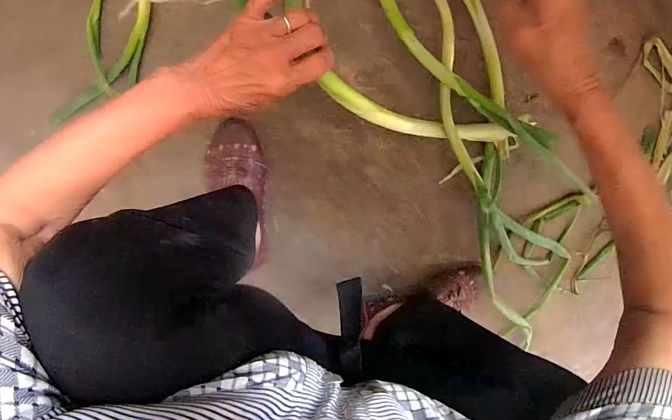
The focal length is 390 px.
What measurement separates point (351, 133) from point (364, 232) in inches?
5.53

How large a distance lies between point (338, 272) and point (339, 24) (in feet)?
1.14

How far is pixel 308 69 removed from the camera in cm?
29.6

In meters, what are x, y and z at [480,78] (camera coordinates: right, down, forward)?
(0.168, -0.147, 0.407)

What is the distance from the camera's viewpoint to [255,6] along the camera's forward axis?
0.868ft

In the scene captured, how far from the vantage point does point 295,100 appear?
1.592 feet

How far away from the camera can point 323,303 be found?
0.60 metres

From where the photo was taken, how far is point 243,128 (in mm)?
472

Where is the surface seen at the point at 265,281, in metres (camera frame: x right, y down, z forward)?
(-0.109, 0.115, 0.601)

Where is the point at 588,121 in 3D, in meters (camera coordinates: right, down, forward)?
(0.182, -0.055, 0.230)

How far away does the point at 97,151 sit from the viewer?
25.0 centimetres

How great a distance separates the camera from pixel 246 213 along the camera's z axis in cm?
40.4

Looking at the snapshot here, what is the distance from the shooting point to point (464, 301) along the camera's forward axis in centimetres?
55.1

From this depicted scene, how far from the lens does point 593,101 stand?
0.740ft
